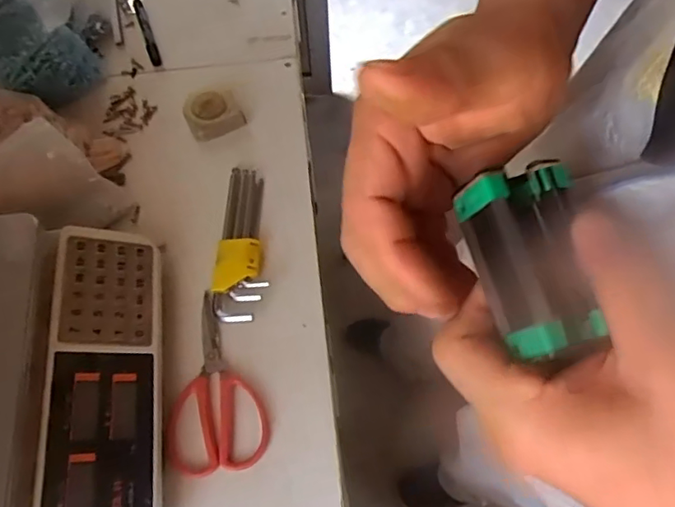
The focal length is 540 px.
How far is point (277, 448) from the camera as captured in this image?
54.5 cm

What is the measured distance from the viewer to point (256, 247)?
0.62 m

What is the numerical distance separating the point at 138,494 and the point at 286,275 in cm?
25.9

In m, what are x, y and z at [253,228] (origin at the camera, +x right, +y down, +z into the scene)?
(-0.099, -0.030, 0.638)

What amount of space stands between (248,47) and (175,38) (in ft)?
0.36

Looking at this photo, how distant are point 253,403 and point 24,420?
20.6cm

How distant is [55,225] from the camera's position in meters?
0.63

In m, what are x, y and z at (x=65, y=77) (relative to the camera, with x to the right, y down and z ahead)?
(-0.361, -0.233, 0.714)

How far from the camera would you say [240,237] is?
0.62 meters

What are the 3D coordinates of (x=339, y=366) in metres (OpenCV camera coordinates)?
(0.005, 0.288, 1.367)

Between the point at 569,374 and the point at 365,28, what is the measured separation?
1902 millimetres

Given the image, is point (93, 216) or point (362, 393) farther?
point (362, 393)

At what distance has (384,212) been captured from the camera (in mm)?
209

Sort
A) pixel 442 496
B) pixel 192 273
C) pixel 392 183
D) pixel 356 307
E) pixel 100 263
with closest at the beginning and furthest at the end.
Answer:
1. pixel 392 183
2. pixel 100 263
3. pixel 192 273
4. pixel 442 496
5. pixel 356 307

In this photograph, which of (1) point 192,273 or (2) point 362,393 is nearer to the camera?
(1) point 192,273

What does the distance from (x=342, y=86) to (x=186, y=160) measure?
3.880ft

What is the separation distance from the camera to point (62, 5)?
2.250ft

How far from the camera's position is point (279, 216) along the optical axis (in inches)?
25.81

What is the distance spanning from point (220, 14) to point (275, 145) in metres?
0.27

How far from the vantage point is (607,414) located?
18.8cm

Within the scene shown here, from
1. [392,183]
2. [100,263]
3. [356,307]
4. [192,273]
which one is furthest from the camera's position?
[356,307]

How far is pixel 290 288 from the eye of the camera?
59.8 cm

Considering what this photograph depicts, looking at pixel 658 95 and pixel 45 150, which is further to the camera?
pixel 45 150
